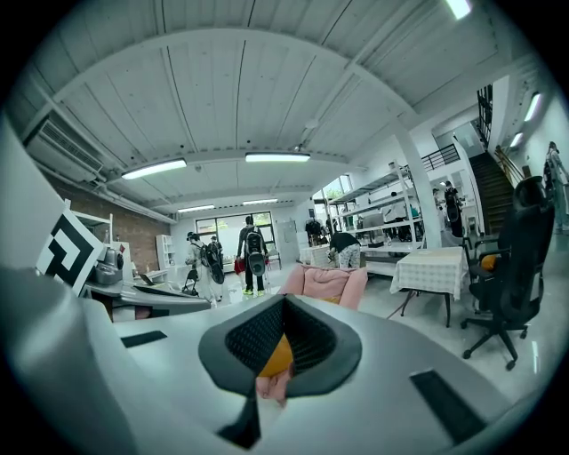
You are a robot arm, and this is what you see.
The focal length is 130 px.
[request] Camera distance of the spot at 174,210 in meters? Use a full sentence.
[reply] The camera's distance to the spot at 174,210 comes out to 3.8 m.
[request] Depth check: which is nearer the camera, the spot at 198,180 or the spot at 383,270? Use a full sentence.
[reply] The spot at 198,180 and the spot at 383,270 differ in depth, and the closer of them is the spot at 383,270.
[request] Work out which of the spot at 298,116 and the spot at 238,283 is closer to the camera. Use a full sentence.
[reply] Of the spot at 298,116 and the spot at 238,283, the one in front from the camera's view is the spot at 298,116.
[request] Estimate how far from the lens the spot at 341,171 is. (in meters) Use a full sentence.
[reply] The spot at 341,171 sits 3.4 m from the camera.
[request] Depth of the spot at 190,202 from the viewer in meters? Use a full sentence.
[reply] The spot at 190,202 is at a depth of 3.5 m.
